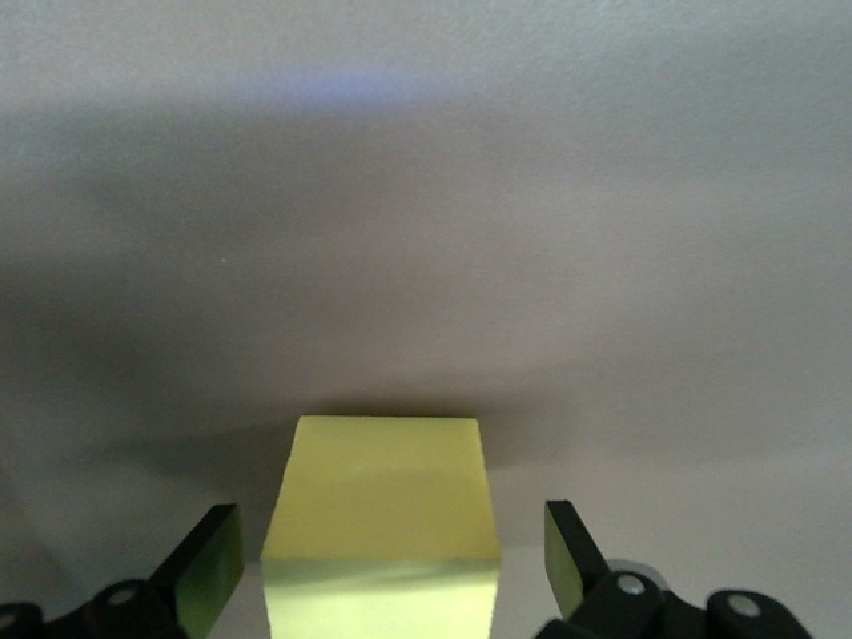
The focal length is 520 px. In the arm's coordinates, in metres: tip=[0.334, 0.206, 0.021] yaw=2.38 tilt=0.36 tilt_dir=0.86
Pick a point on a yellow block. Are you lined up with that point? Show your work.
Yellow block: at (382, 546)
Going straight down, the gripper lands at: (395, 509)
Error right in the image ≈ -0.001 m
Error up in the image ≈ 0.020 m (as if seen from straight overhead; perspective puts the point's pixel below the landing spot)
Image right, in the arm's axes = (cos(yaw), sin(yaw)) = (cos(2.38), sin(2.38)) = (-0.724, 0.690)
Image up, in the arm's axes = (-sin(yaw), cos(yaw)) = (-0.690, -0.724)
Move = error right · image right + error up · image up = -0.001 · (-0.724, 0.690) + 0.020 · (-0.690, -0.724) = (-0.013, -0.015) m
New position = tip + move = (0.334, 0.206) + (-0.013, -0.015) = (0.321, 0.191) m
Length of the move = √((-0.013)² + (-0.015)²) = 0.01985 m
Lined up (within 0.02 m)? 0.01985 < 0.02, so yes
